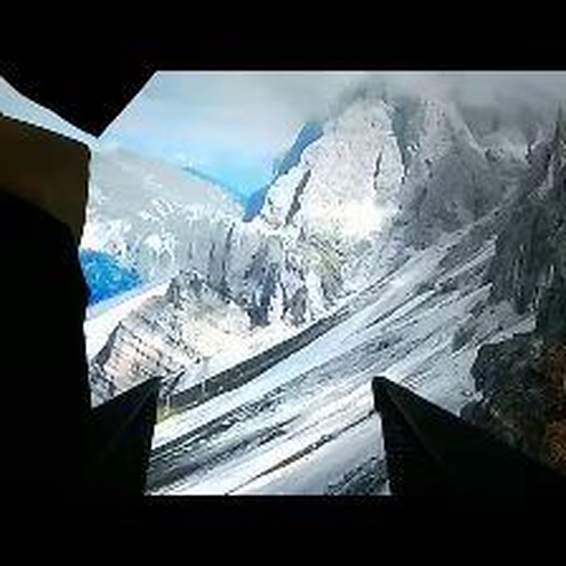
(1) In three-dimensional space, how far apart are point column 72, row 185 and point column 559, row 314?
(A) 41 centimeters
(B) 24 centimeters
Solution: A
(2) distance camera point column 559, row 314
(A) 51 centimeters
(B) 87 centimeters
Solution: A
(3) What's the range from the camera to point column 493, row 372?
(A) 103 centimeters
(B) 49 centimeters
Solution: B
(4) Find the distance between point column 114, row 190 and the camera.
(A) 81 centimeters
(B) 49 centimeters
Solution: B
